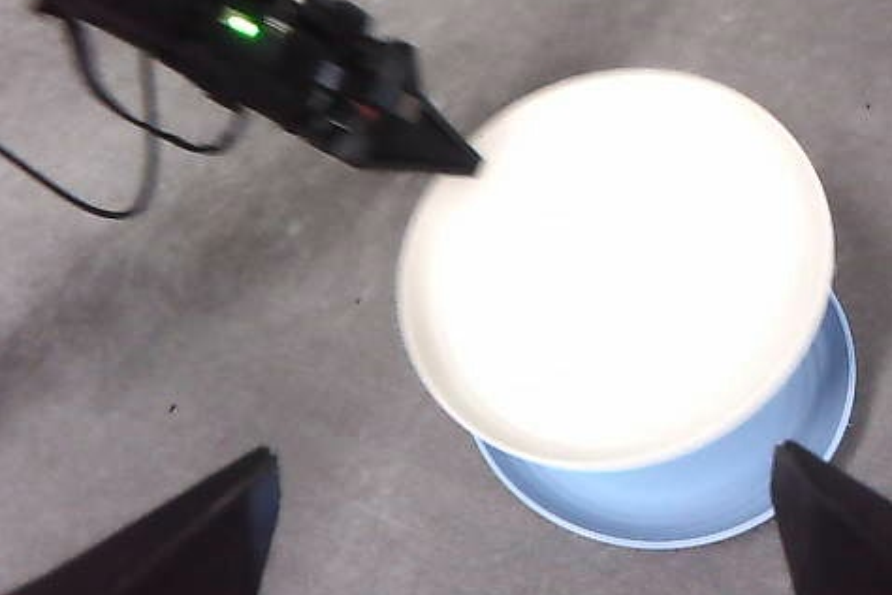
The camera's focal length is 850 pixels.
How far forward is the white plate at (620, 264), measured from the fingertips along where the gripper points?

10.7 in

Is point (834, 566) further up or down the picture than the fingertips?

down

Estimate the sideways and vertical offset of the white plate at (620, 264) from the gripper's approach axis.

1.8 in right, then 2.8 in down

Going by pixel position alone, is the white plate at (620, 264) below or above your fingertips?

above

